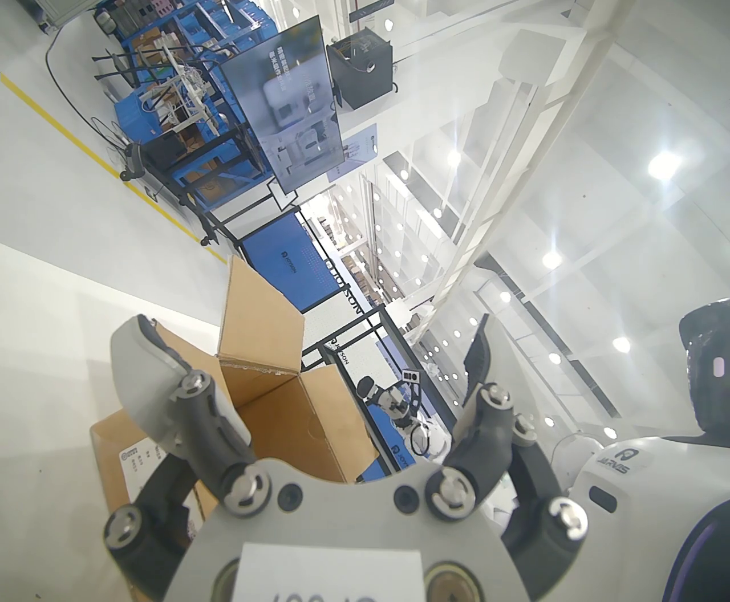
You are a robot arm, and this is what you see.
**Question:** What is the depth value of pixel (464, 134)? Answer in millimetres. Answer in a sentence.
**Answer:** The depth of pixel (464, 134) is 4350 millimetres.

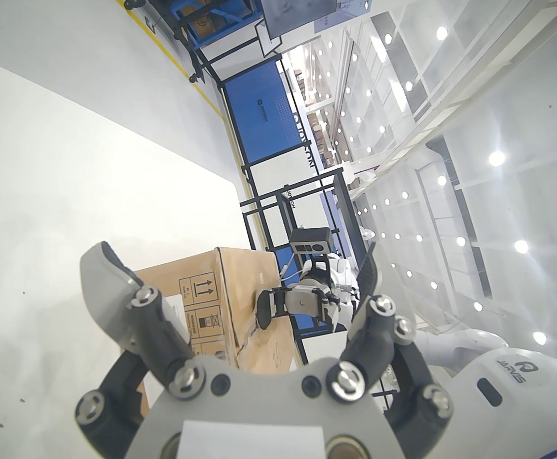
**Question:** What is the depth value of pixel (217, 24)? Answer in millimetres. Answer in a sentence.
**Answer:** The depth of pixel (217, 24) is 2463 millimetres.

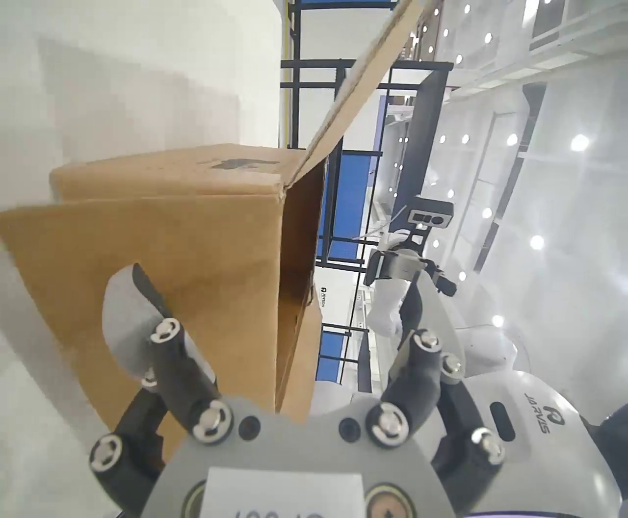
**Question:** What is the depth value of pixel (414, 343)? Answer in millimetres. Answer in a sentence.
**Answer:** The depth of pixel (414, 343) is 77 millimetres.

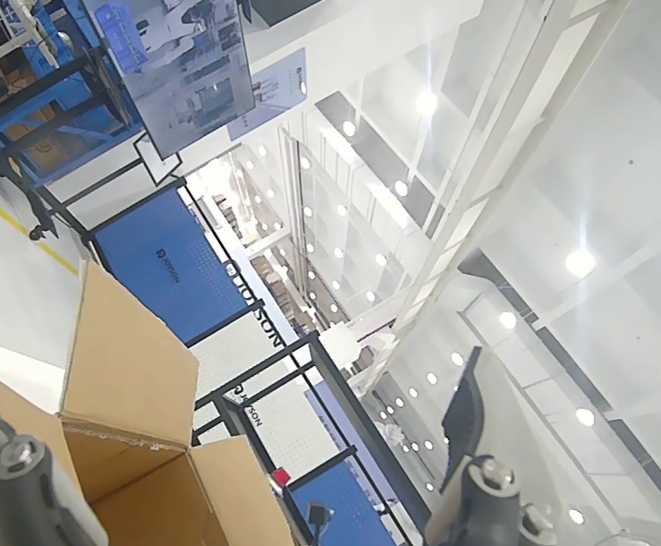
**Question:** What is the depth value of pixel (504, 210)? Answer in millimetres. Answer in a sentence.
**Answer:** The depth of pixel (504, 210) is 5974 millimetres.

